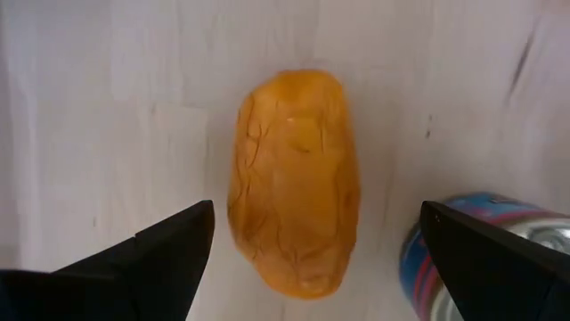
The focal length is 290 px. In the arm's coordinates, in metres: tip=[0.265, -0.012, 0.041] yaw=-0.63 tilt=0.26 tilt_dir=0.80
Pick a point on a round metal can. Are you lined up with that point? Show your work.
Round metal can: pixel (537, 224)
Going straight down, the gripper lands at: (314, 213)
Offset right in the image ≈ 0.085 m
Offset up in the image ≈ -0.005 m
Image right, in the arm's axes = (cos(yaw), sin(yaw)) = (cos(-0.63), sin(-0.63)) = (0.808, -0.589)
Image up, in the arm's axes = (-sin(yaw), cos(yaw)) = (0.589, 0.808)
Move = offset right × image right + offset up × image up = 0.085 × (0.808, -0.589) + (-0.005) × (0.589, 0.808) = (0.066, -0.054) m
Target = tip + move = (0.265, -0.012) + (0.066, -0.054) = (0.331, -0.066) m
Length of the move = √(0.066² + (-0.054)²) = 0.085 m
Lined up (within 0.02 m)? 0.085 ≥ 0.02, so no
